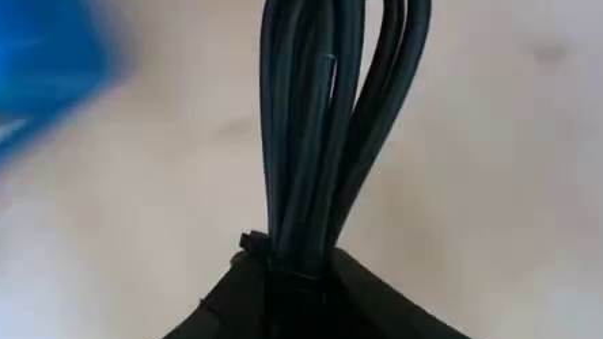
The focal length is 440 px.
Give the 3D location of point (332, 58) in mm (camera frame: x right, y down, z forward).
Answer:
(6, -21, 87)

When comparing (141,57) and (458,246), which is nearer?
(458,246)

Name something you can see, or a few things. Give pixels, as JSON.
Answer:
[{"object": "black cable", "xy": [340, 96]}]

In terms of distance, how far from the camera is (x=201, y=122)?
0.645 ft

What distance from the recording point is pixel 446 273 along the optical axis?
16.8cm

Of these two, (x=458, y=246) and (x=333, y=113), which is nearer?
(x=333, y=113)

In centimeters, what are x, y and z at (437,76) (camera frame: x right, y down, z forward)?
(4.9, -3.4, 16.9)

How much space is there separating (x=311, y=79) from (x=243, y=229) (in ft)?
0.38

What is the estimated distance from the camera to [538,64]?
16.1 centimetres

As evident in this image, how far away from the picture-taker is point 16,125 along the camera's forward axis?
0.732 ft

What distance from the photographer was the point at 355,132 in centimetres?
9.7

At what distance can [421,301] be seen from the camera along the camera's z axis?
17.1cm

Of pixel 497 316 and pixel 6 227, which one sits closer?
pixel 497 316

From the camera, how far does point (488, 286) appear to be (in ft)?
0.54

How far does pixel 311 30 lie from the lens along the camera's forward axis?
8.8cm

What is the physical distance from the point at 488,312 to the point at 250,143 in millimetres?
113

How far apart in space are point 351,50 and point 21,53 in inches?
6.71

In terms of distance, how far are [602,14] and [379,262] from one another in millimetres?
111
